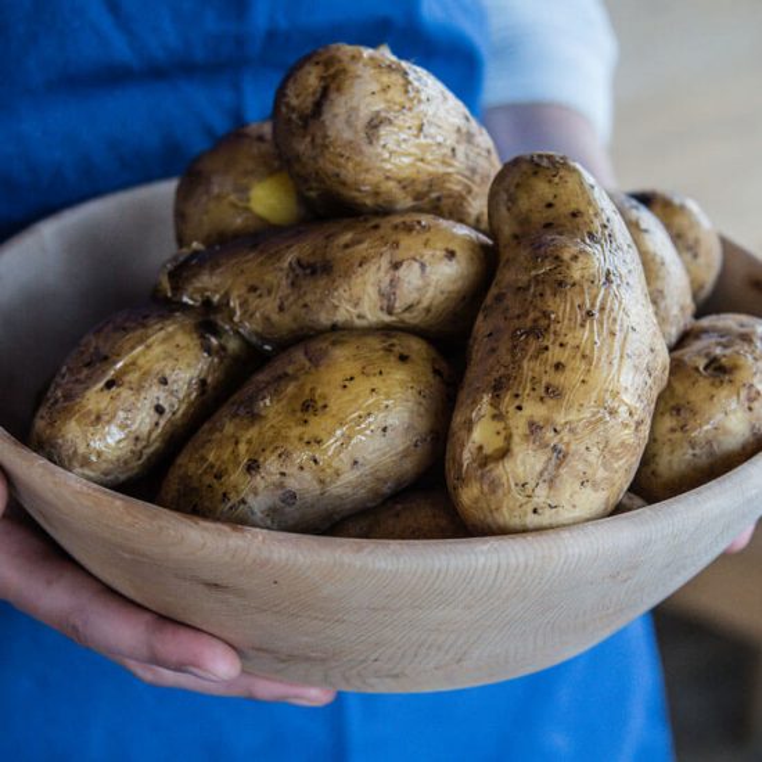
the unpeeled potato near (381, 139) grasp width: 2.2 in
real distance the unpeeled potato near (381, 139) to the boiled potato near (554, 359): 4.3 in
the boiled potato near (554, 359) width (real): 2.3 in
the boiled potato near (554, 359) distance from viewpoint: 17.3 in
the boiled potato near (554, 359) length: 4.3 in
